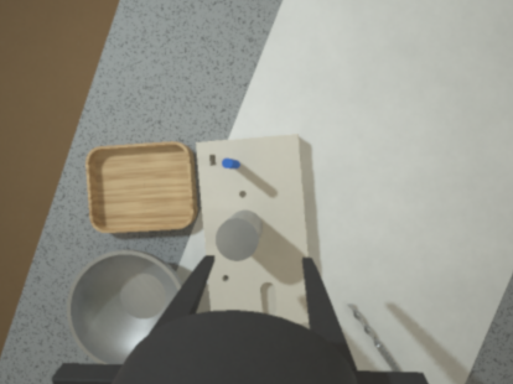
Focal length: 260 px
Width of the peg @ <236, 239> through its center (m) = 0.031m
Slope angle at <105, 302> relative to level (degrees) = 31 degrees
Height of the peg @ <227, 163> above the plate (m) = 0.034m
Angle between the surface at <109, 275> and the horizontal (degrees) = 34 degrees
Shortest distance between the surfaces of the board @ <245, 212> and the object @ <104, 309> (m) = 0.018m
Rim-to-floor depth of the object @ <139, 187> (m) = 0.009m
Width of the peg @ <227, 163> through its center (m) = 0.008m
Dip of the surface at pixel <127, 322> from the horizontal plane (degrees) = 27 degrees
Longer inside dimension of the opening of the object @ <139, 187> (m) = 0.088m
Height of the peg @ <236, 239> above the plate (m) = 0.040m
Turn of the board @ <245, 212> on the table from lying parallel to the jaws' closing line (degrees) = 84 degrees
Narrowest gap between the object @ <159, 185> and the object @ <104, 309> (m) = 0.017m
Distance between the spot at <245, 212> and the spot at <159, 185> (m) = 0.089m
